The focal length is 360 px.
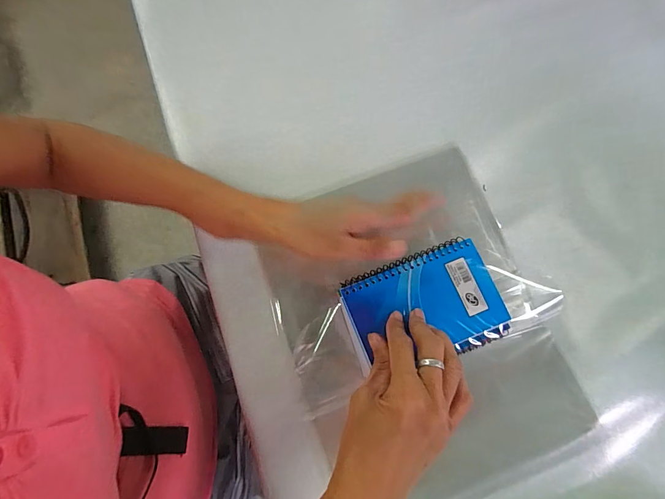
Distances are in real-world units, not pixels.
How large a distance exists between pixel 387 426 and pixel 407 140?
1.009 feet

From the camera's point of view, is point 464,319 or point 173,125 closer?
point 464,319

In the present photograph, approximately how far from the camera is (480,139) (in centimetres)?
41.8

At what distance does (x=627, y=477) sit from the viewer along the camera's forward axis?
1.116 feet

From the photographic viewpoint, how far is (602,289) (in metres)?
0.38

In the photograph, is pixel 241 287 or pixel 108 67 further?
pixel 108 67

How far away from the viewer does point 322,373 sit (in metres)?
0.36

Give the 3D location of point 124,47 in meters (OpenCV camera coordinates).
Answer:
(-0.813, -0.788, 1.401)

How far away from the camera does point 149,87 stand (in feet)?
4.58

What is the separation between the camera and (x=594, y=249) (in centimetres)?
39.6

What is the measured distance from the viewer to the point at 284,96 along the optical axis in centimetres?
43.1

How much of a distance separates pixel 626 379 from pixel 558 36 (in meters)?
0.42

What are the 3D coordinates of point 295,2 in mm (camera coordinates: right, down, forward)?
(-48, -324, 470)

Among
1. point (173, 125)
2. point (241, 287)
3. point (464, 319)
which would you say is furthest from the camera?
point (173, 125)

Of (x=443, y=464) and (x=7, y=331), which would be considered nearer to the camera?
(x=7, y=331)

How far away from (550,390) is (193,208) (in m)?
0.38

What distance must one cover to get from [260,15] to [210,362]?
469 mm

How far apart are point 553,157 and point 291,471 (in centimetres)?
43.9

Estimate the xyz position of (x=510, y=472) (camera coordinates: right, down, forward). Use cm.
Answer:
(16.5, 20.7, 33.3)

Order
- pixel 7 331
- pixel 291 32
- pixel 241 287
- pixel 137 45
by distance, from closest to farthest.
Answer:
pixel 7 331, pixel 241 287, pixel 291 32, pixel 137 45

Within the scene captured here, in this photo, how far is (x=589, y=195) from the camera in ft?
1.35

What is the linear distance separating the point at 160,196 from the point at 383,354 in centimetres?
23.8

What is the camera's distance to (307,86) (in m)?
0.44
